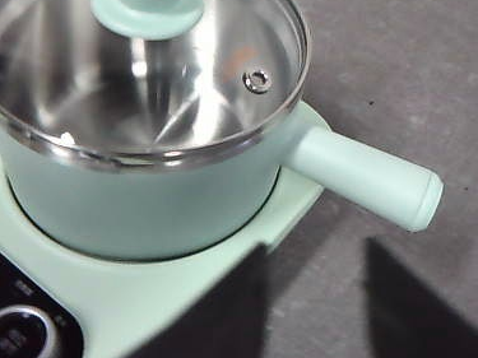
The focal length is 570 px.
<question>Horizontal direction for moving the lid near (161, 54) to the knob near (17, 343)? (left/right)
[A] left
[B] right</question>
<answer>A</answer>
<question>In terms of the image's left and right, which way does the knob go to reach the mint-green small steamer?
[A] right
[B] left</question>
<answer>A</answer>
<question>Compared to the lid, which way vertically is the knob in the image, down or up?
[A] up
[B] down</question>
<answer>B</answer>
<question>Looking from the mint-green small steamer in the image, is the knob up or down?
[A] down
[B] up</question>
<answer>A</answer>
